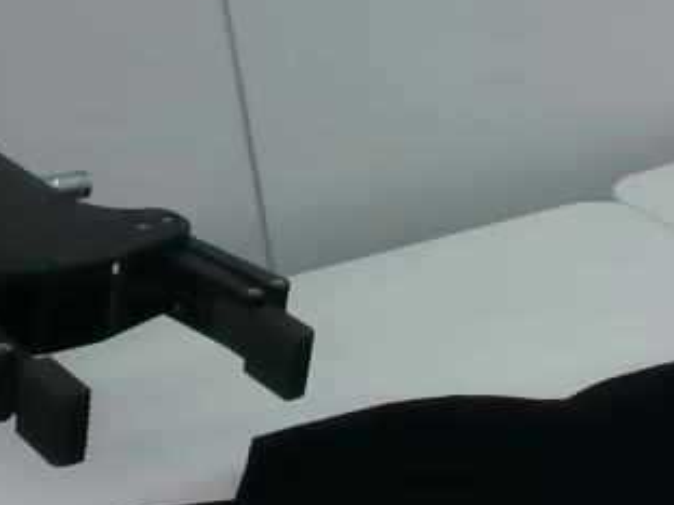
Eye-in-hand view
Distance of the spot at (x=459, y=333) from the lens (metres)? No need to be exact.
0.71
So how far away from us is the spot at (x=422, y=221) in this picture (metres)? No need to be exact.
0.89
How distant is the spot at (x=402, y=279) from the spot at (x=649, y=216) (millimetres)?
161
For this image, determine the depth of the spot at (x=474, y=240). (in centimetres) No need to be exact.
83
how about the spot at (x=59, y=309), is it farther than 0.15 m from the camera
Yep
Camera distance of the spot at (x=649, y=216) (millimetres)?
820
